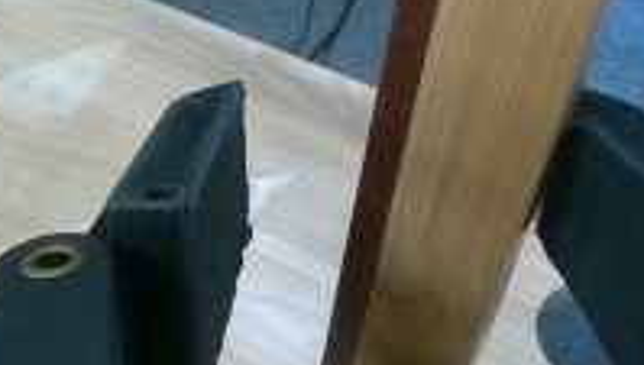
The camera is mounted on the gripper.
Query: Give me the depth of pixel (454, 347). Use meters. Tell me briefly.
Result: From where the picture was taken, pixel (454, 347) is about 0.102 meters away.
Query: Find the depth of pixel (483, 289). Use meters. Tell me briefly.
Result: From the lens, pixel (483, 289) is about 0.096 meters away.
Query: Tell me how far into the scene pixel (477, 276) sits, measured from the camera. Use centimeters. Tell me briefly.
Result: Pixel (477, 276) sits 9.5 centimeters from the camera.
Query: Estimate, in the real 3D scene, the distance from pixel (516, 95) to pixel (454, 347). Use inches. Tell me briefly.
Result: Measured in 3D, the distance from pixel (516, 95) to pixel (454, 347) is 1.5 inches.
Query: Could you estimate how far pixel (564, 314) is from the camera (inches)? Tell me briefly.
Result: From the lens, pixel (564, 314) is about 13.0 inches away.
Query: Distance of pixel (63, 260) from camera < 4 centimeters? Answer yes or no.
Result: no
